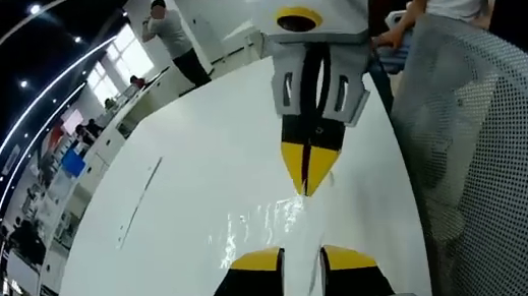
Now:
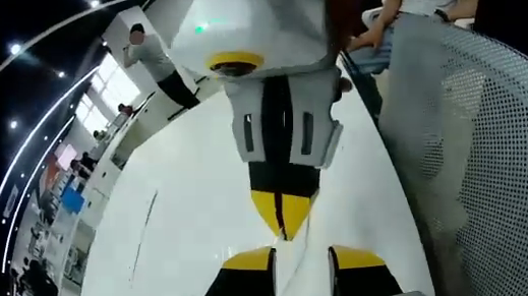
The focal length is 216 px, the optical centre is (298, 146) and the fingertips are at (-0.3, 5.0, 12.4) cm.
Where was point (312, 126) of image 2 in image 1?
[346, 88]
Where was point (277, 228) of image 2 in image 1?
[300, 182]
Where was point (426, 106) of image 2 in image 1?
[436, 103]
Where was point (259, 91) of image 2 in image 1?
[302, 53]
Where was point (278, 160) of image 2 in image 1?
[312, 114]
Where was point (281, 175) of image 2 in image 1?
[313, 128]
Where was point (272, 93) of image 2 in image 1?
[312, 57]
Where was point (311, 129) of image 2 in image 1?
[344, 91]
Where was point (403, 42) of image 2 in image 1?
[423, 34]
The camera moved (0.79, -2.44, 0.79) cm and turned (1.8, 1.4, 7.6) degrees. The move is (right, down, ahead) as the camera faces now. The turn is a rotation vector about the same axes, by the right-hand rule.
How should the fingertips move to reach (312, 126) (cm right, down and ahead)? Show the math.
Match in image 1: (346, 88)
Lens distortion: small
Corrected for the turn = (346, 88) rotated by (-1.8, -1.4, -7.6) degrees = (333, 90)
Disparity in y = 90 - 126 = -36 px
Pixels from centre = 90 - 146 = -56 px
Depth = (focal length * move down - pixels from centre * move ahead) / disparity = (216 * (-2.44) - (-56) * 0.79) / (-36) = (-527.04 - (-44.24)) / (-36) = -482.8 / (-36) = 13.4 cm
Right of the camera = (x - centre x) * depth / focal length = (312 - 298) * 13.4 / 216 = 0.9 cm
Down from the camera = (y - centre y) * depth / focal length = (126 - 146) * 13.4 / 216 = -1.2 cm
From the fingertips = (right, down, depth) - fingertips = (0.9, -1.2, 13.4) - (-0.3, 5.0, 12.4) = (1.2, -6.2, 1.0) cm
Between the fingers? no
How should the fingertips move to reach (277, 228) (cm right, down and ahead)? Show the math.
Match in image 1: (300, 182)
Lens distortion: too large to triangulate
Estimated depth: about 17.0 cm
Right of the camera: about -1.8 cm
Down from the camera: about 6.8 cm
From the fingertips = (right, down, depth) - fingertips = (-1.8, 6.8, 17.0) - (-0.3, 5.0, 12.4) = (-1.5, 1.8, 4.6) cm
Between the fingers? no
